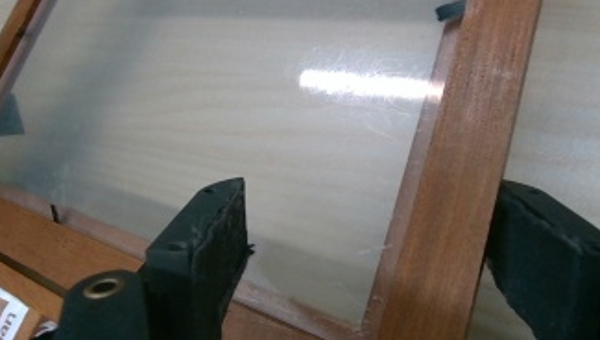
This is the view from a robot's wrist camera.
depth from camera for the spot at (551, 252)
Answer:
69 millimetres.
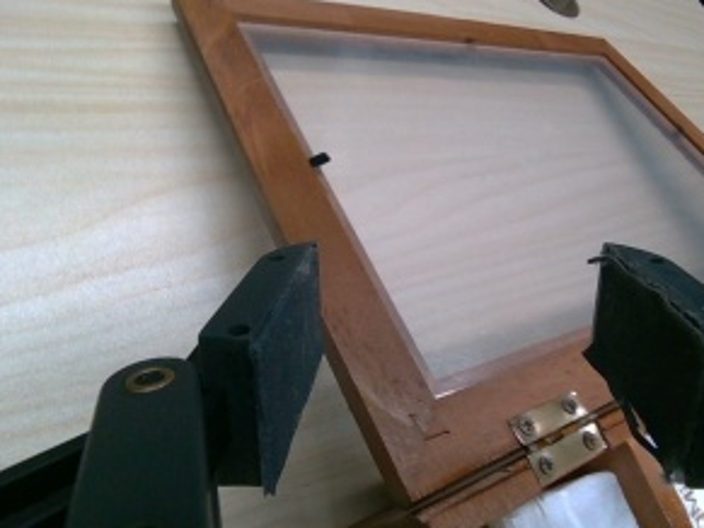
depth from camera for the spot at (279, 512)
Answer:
140 millimetres.
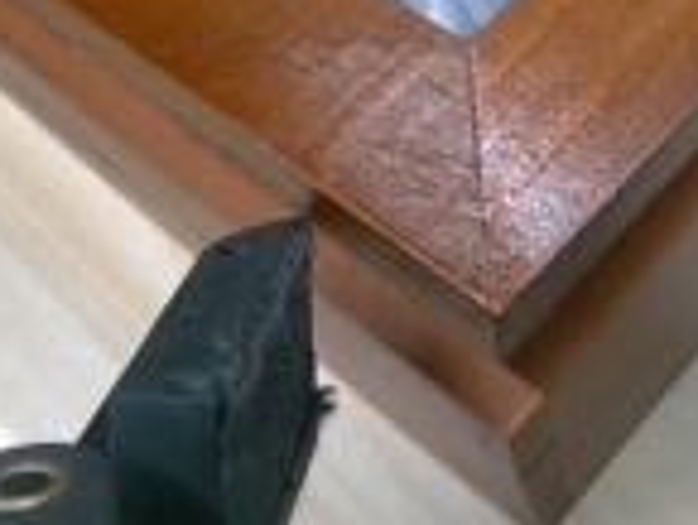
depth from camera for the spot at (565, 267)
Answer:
102 millimetres.
